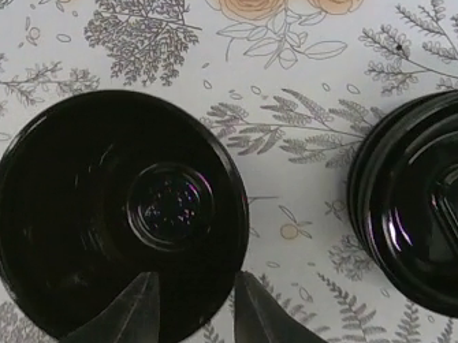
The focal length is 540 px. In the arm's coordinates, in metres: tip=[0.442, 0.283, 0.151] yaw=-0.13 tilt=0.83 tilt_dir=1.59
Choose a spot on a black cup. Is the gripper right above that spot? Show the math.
Black cup: pixel (115, 187)
Going straight down, the gripper lands at: (210, 270)
Offset right in the picture ~ -0.053 m
Offset up in the picture ~ 0.028 m
Picture right, in the arm's axes = (cos(yaw), sin(yaw)) = (cos(-0.13), sin(-0.13)) = (0.992, -0.130)
Picture up, in the arm's axes = (-sin(yaw), cos(yaw)) = (0.130, 0.992)
Move = offset right * picture right + offset up * picture up = -0.053 * (0.992, -0.130) + 0.028 * (0.130, 0.992) = (-0.049, 0.035) m
New position = tip + move = (0.442, 0.283) + (-0.049, 0.035) = (0.393, 0.318) m
Distance to move = sqrt((-0.049)**2 + 0.035**2) = 0.060 m
Lined up (within 0.02 m)? 0.060 >= 0.02, so no
